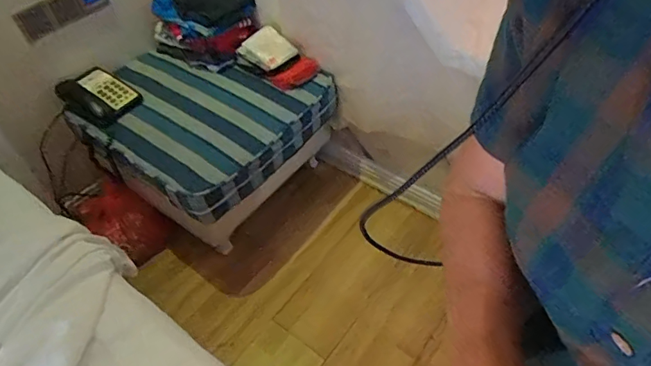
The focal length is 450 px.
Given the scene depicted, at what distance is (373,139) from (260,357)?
740 mm

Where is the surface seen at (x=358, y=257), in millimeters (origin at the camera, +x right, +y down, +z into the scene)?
(108, 245, 1488)

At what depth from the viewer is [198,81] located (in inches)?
60.46

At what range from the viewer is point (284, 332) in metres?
1.372

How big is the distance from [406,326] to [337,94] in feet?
2.469

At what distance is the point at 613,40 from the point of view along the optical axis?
0.706 feet

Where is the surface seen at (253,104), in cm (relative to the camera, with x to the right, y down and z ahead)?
(-22.3, -24.3, 141.4)

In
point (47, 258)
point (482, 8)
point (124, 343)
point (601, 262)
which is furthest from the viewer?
point (482, 8)

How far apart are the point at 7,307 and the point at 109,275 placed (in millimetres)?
171

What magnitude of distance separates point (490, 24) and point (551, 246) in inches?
35.48

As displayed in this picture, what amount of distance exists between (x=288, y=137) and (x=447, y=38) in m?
0.542

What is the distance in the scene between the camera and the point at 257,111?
4.548 ft

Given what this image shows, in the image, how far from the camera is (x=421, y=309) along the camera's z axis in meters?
1.355

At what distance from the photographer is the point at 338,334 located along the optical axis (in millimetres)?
1361

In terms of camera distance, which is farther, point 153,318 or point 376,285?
point 376,285

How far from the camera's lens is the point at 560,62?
238 millimetres

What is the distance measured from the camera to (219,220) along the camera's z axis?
1371 millimetres

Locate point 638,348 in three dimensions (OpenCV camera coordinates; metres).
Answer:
(0.162, 0.086, 0.235)

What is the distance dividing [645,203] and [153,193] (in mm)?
1485

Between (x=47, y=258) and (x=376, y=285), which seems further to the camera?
(x=376, y=285)

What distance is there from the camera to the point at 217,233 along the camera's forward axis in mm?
1423

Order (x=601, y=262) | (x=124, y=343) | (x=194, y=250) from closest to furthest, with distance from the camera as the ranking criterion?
(x=601, y=262) < (x=124, y=343) < (x=194, y=250)

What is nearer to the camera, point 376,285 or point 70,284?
point 70,284
